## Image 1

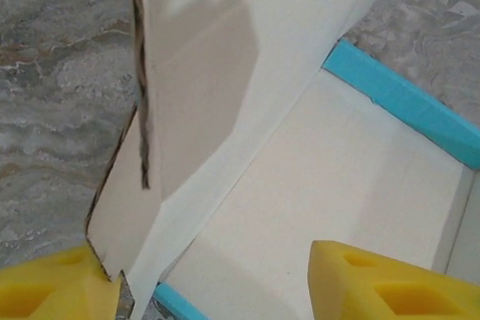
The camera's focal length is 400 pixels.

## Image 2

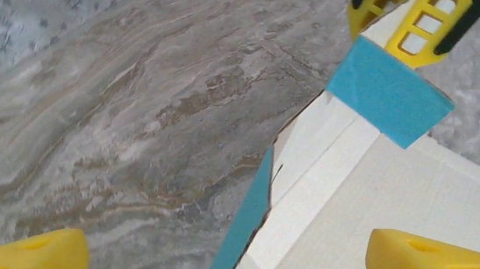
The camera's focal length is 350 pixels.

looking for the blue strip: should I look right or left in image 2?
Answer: right
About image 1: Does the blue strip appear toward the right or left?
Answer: right
